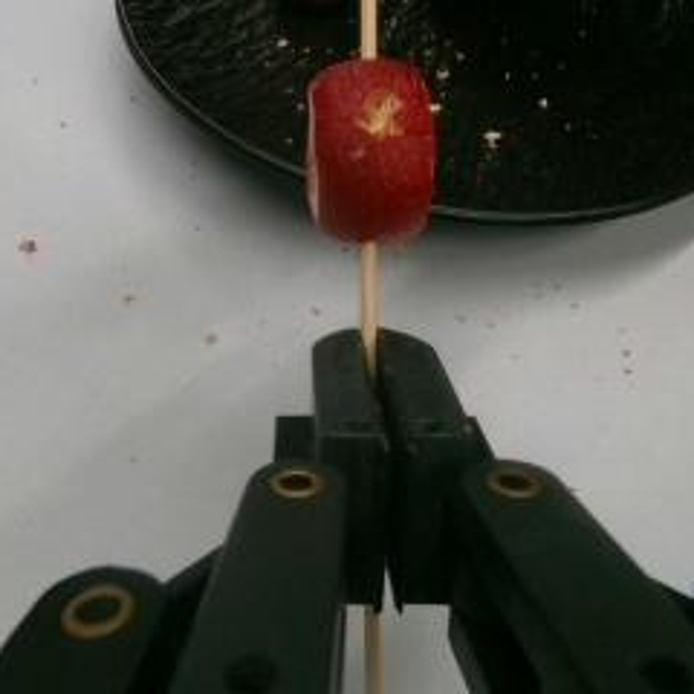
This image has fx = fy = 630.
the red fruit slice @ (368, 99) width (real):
0.7 inches
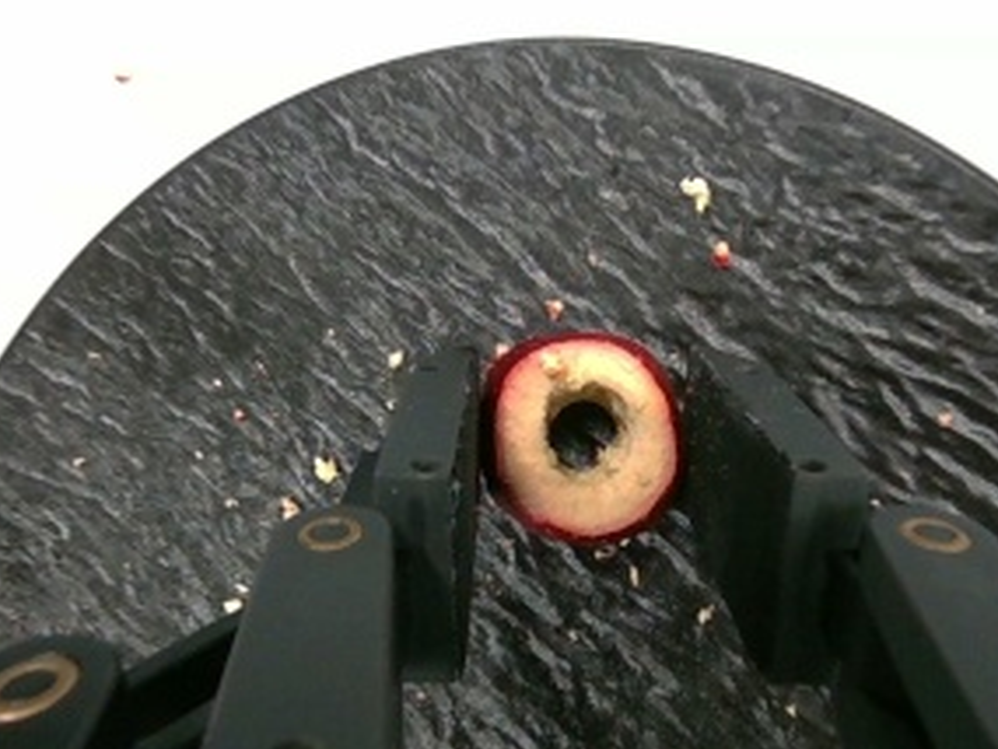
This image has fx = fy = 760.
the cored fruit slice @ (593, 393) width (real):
0.9 inches
